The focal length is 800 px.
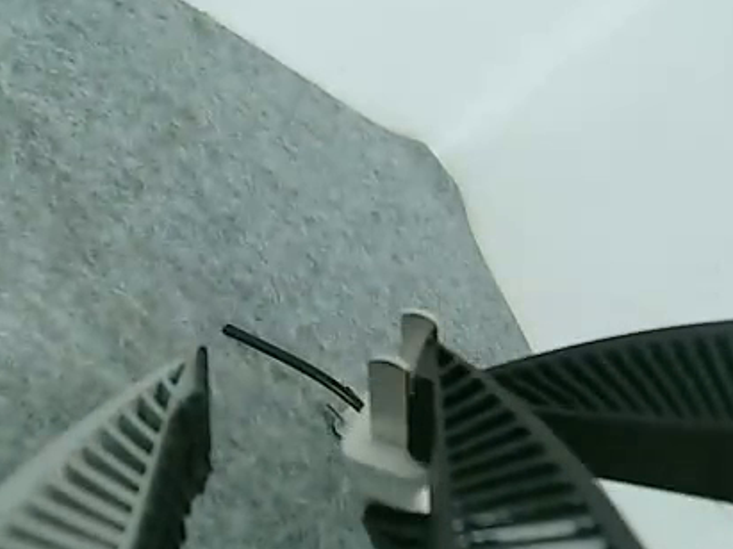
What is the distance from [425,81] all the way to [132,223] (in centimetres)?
43.3

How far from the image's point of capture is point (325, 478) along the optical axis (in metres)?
0.362

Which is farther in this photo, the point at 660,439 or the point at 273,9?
the point at 273,9

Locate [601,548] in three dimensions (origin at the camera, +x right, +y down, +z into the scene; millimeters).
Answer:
(24, 28, 88)

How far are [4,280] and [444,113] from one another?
1.856 ft

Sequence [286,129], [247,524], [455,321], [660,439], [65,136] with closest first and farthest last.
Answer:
[660,439] < [247,524] < [65,136] < [286,129] < [455,321]

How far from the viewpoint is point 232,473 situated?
31.2 centimetres

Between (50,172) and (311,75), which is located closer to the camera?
(50,172)

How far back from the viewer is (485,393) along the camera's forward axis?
114 mm

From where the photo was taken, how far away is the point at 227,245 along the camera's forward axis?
0.400m

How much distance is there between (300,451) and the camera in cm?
35.8

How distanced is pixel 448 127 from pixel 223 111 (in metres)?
0.350

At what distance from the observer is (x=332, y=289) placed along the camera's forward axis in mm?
471

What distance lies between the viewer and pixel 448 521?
0.306 feet

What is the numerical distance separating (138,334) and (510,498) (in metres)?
0.238

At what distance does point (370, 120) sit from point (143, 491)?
0.652 m

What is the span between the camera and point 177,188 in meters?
0.392

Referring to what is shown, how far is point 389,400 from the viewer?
132 mm

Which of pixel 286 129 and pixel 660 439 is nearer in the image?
pixel 660 439

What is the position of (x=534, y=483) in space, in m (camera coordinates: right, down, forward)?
(0.019, 0.024, 0.097)

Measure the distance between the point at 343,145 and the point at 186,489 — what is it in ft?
1.756

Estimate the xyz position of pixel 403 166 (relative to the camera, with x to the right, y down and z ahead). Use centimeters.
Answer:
(3.4, -9.8, 72.9)

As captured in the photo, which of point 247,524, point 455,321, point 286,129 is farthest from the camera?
point 455,321
